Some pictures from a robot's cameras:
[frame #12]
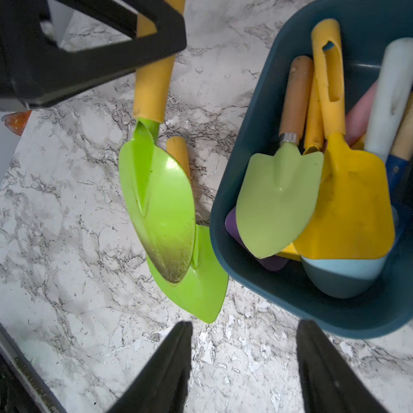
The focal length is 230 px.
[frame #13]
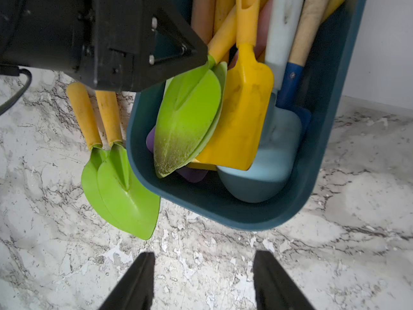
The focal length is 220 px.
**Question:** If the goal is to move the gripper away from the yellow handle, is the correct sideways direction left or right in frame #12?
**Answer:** Left

